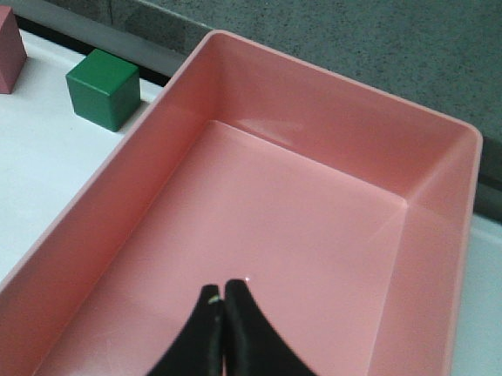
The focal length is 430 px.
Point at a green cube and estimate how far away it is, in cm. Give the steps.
Location: (104, 83)
Opposite edges: (69, 72), (138, 105)
Apparent size = √((138 − 69)² + (105 − 72)²) = 76 px
Real size ≈ 7.2 cm
Distance from the camera = focal length × real size ÷ apparent size = 430 × 7.2 ÷ 76 = 40.7 cm
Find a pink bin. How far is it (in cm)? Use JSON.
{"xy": [272, 171], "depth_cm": 42.3}
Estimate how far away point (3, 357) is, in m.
0.250
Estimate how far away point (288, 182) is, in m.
0.418
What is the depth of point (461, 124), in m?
0.346
